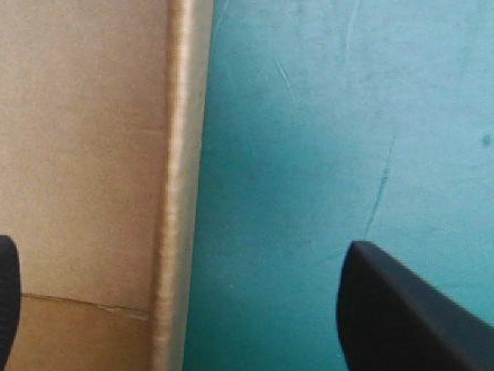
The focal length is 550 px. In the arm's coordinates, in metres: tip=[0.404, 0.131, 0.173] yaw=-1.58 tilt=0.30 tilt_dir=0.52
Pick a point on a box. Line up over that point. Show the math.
Box: pixel (14, 37)
Going straight down, the gripper lands at: (212, 193)
Error right in the picture ~ -0.077 m
Error up in the picture ~ 0.056 m
Picture right, in the arm's axes = (cos(yaw), sin(yaw)) = (cos(-1.58), sin(-1.58)) = (-0.009, -1.000)
Picture up, in the arm's axes = (-sin(yaw), cos(yaw)) = (1.000, -0.009)
Move = error right * picture right + error up * picture up = -0.077 * (-0.009, -1.000) + 0.056 * (1.000, -0.009) = (0.057, 0.076) m
Target = tip + move = (0.404, 0.131) + (0.057, 0.076) = (0.461, 0.207) m
Distance to move = sqrt(0.057**2 + 0.076**2) = 0.095 m
Lined up before the move (within 0.02 m)? 0.095 >= 0.02, so no
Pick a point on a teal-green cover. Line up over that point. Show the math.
Teal-green cover: pixel (370, 93)
Going straight down, the gripper lands at: (212, 193)
Error right in the picture ~ 0.056 m
Error up in the picture ~ 0.040 m
Picture right, in the arm's axes = (cos(yaw), sin(yaw)) = (cos(-1.58), sin(-1.58)) = (-0.009, -1.000)
Picture up, in the arm's axes = (-sin(yaw), cos(yaw)) = (1.000, -0.009)
Move = error right * picture right + error up * picture up = 0.056 * (-0.009, -1.000) + 0.040 * (1.000, -0.009) = (0.039, -0.056) m
Target = tip + move = (0.404, 0.131) + (0.039, -0.056) = (0.443, 0.075) m
Distance to move = sqrt(0.039**2 + (-0.056)**2) = 0.068 m
Lined up before the move (within 0.02 m)? 0.068 >= 0.02, so no
